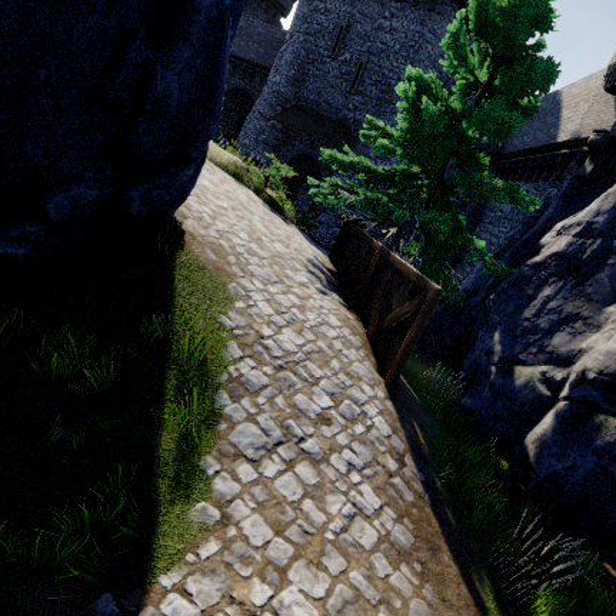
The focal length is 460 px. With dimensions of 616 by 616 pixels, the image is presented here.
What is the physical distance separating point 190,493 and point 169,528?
1.45ft

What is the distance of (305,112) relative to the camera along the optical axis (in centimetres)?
2917

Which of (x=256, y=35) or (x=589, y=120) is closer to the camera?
(x=589, y=120)

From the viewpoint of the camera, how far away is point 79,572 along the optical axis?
3726 millimetres

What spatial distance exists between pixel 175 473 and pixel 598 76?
18.8 m

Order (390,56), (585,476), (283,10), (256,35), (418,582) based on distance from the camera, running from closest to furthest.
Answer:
(418,582)
(585,476)
(390,56)
(256,35)
(283,10)

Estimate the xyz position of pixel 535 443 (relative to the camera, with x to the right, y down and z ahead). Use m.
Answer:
(4.95, 2.98, 9.43)

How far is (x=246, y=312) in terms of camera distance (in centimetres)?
759

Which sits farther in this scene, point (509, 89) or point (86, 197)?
point (509, 89)

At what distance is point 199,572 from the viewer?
411cm

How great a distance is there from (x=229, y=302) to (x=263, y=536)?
393 centimetres

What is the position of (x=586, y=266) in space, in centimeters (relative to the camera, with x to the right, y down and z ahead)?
(705, -101, 1126)

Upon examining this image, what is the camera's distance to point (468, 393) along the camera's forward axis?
11.3 m

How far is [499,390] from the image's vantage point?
10.7 meters

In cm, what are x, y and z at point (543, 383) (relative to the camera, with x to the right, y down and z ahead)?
(550, 179, 1021)

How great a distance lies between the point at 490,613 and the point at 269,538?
288 centimetres

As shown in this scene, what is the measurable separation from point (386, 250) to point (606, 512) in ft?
22.3

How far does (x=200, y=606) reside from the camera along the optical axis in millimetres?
3844

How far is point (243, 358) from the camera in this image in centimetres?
669

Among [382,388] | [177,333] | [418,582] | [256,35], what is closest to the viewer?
[418,582]

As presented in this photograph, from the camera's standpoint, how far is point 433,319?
15.5 meters

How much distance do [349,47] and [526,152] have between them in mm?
13328

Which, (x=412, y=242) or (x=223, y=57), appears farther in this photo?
(x=412, y=242)
